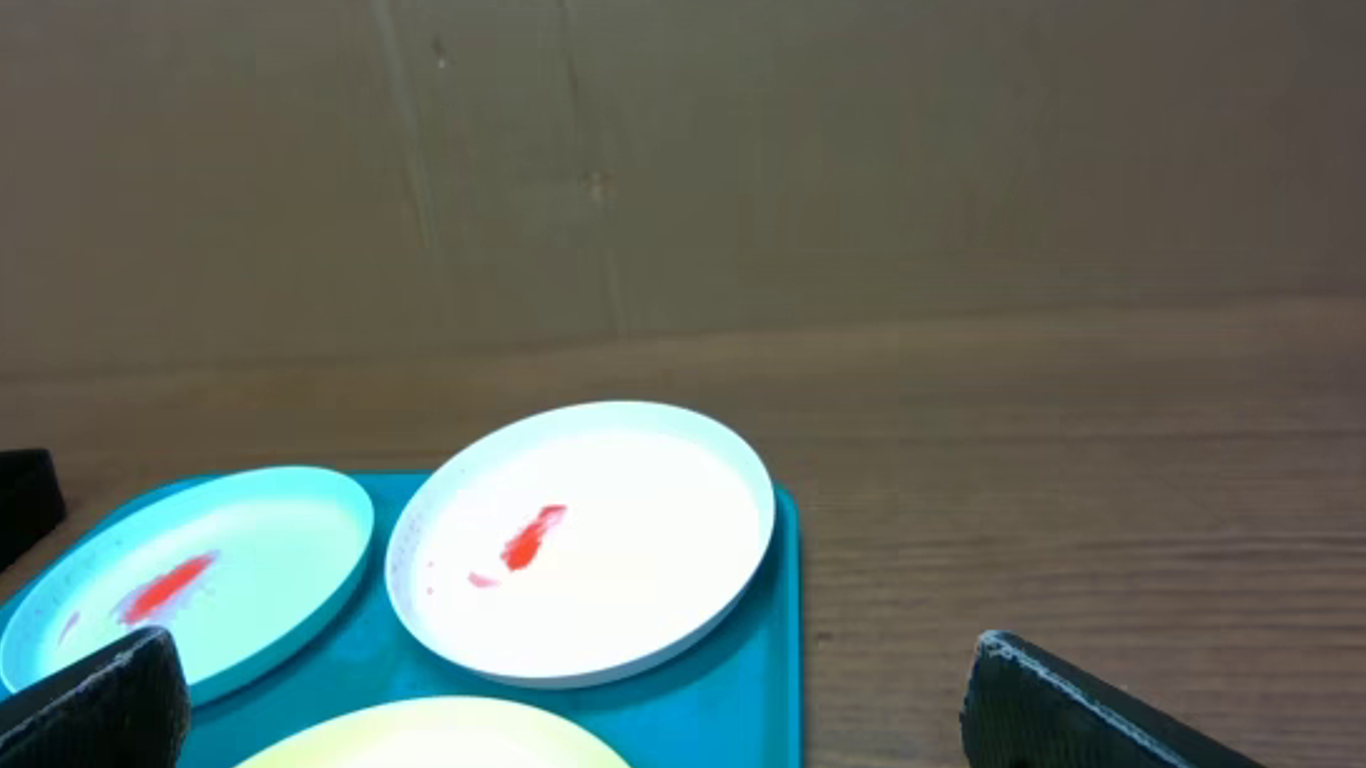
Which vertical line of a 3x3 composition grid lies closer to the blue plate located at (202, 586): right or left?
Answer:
left
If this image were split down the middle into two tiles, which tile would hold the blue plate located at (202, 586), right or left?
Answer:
left
